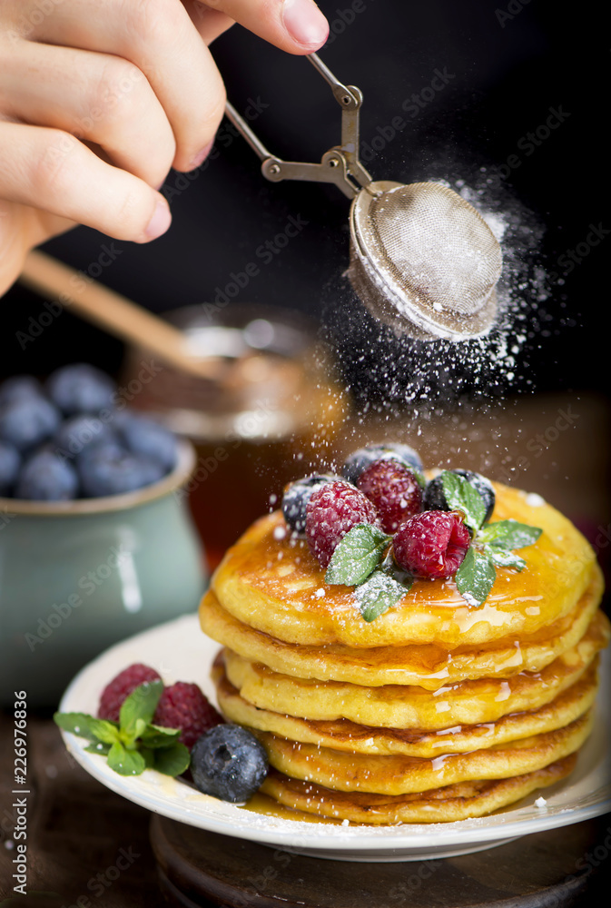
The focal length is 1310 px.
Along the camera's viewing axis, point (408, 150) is 336mm out.
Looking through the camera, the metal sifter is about 331mm away.
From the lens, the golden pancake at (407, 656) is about 326mm away.
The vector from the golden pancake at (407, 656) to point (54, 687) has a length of 142mm.
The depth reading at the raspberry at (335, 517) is 336mm.
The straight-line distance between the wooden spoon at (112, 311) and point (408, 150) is 260mm.
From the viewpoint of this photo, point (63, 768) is 385mm away.
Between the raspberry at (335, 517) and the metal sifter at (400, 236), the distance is 73mm.
